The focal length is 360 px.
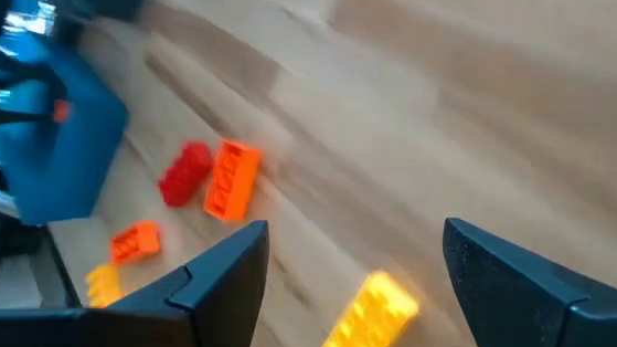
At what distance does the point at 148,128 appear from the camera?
1.401ft

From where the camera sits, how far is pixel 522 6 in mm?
197

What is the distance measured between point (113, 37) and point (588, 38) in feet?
1.801

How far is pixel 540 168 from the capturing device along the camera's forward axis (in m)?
0.185

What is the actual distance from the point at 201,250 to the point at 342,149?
6.95 inches

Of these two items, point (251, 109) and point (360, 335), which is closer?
point (360, 335)

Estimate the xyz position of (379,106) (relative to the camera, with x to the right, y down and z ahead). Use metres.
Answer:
(0.049, -0.047, 0.247)

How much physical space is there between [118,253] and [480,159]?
371mm

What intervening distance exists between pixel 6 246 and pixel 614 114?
947 millimetres

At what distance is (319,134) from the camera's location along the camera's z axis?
0.903 ft

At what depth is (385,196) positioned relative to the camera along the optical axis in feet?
0.778

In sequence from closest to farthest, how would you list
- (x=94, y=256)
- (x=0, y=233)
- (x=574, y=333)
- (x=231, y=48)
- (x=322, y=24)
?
(x=574, y=333), (x=322, y=24), (x=231, y=48), (x=94, y=256), (x=0, y=233)

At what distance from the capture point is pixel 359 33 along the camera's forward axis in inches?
10.34

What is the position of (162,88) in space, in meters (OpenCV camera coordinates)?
(-0.167, -0.097, 0.417)

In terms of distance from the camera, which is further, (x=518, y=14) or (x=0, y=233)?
(x=0, y=233)

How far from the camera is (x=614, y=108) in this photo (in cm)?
16.8

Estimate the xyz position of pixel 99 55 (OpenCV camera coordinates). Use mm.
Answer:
(-303, -171, 530)

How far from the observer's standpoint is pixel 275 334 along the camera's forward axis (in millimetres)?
281

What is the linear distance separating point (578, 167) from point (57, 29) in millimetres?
696

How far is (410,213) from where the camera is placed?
0.226 metres

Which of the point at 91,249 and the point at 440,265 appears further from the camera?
the point at 91,249

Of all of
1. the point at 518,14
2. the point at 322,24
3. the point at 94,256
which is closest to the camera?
the point at 518,14

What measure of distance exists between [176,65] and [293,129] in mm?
197
